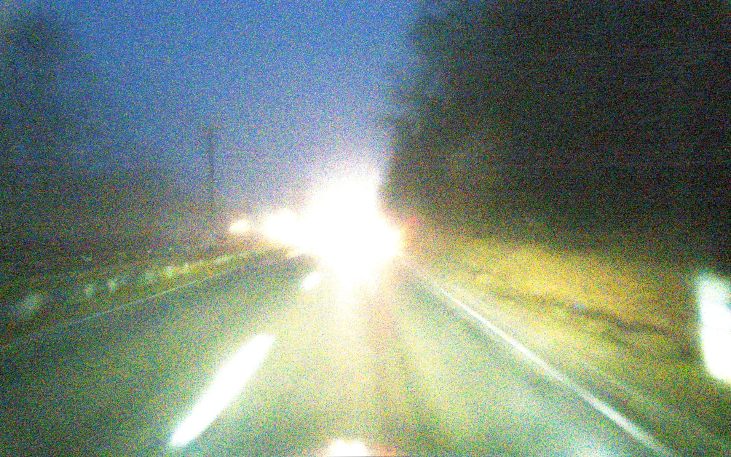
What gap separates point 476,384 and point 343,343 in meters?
2.29

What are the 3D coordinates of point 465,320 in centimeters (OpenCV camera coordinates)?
(160, 154, 1043)

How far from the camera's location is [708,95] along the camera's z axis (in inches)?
550

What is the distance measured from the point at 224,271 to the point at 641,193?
14.8m

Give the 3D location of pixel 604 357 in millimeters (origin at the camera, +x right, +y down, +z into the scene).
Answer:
(2504, 1360, 6607)

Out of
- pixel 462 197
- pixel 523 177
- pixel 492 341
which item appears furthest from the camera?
pixel 462 197

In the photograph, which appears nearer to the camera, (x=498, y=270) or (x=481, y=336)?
(x=481, y=336)

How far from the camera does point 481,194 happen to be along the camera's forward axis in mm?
37218

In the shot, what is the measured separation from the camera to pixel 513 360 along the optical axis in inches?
283

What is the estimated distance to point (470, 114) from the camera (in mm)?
33831

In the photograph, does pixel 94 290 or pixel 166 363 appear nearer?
pixel 166 363

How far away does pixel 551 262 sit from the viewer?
50.9 ft

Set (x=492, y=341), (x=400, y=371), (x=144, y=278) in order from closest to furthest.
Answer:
(x=400, y=371)
(x=492, y=341)
(x=144, y=278)

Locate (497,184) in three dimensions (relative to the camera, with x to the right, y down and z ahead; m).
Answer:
(6.36, -1.93, 31.08)

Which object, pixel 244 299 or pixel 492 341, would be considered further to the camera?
pixel 244 299

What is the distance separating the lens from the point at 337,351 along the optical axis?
762cm

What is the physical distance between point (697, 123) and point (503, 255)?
7.01m

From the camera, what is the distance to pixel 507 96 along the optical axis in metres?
24.1

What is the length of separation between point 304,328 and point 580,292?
562cm

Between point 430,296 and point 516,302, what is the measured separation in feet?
8.76

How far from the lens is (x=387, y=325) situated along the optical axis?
30.7ft

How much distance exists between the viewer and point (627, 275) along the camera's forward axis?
11237 mm

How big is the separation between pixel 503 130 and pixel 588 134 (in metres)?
7.38
